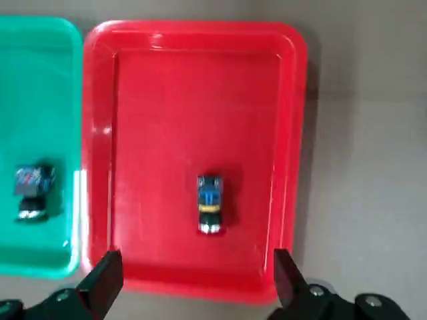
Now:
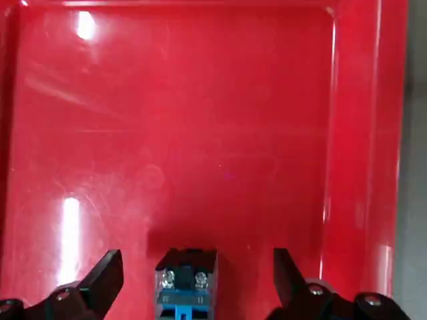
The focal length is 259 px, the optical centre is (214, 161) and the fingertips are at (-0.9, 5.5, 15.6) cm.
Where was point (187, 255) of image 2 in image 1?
[209, 173]
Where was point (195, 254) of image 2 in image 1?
[212, 172]
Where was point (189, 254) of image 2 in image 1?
[210, 173]
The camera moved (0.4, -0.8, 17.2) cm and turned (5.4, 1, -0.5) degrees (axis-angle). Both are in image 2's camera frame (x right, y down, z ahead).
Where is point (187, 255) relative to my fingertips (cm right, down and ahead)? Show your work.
In image 1: (209, 173)
Lens distortion: small
Without the rotation = (209, 173) rotated by (-5.4, -1, 0.5) degrees = (204, 198)
Shift in y = 198 - 255 = -57 px
Pixels from centre = 198 - 161 = 37 px
Depth = (focal length * move down - pixels from centre * move ahead) / shift = (259 * (-0.8) - 37 * 17.2) / (-57) = (-207.2 - 636.4) / (-57) = -843.6 / (-57) = 14.8 cm
Right of the camera = (x - centre x) * depth / focal length = (187 - 214) * 14.8 / 259 = -1.5 cm
Down from the camera = (y - centre y) * depth / focal length = (255 - 161) * 14.8 / 259 = 5.4 cm
Offset = (right, down, depth) - fingertips = (-1.5, 5.4, 14.8) - (-0.9, 5.5, 15.6) = (-0.6, -0.1, -0.8) cm
Between the fingers? yes
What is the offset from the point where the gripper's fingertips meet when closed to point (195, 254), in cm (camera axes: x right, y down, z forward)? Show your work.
In image 1: (212, 172)
Lens distortion: small
Without the rotation = (212, 172) rotated by (-5.4, -1, 0.5) degrees = (207, 197)
Shift in y = 197 - 254 = -57 px
Pixels from centre = 197 - 161 = 36 px
Depth = (focal length * move down - pixels from centre * move ahead) / shift = (259 * (-0.8) - 36 * 17.2) / (-57) = (-207.2 - 619.2) / (-57) = -826.4 / (-57) = 14.5 cm
Right of the camera = (x - centre x) * depth / focal length = (195 - 214) * 14.5 / 259 = -1.1 cm
Down from the camera = (y - centre y) * depth / focal length = (254 - 161) * 14.5 / 259 = 5.2 cm
Offset = (right, down, depth) - fingertips = (-1.1, 5.2, 14.5) - (-0.9, 5.5, 15.6) = (-0.2, -0.3, -1.1) cm
Between the fingers? yes
